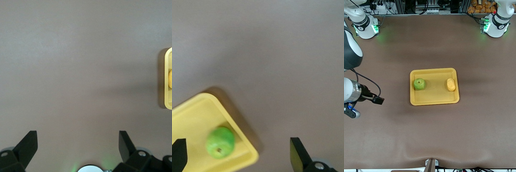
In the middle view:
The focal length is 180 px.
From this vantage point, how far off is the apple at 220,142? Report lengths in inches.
about 18.0 inches
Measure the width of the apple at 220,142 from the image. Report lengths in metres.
about 0.081 metres
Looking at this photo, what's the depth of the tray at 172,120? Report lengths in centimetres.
about 52.0 centimetres
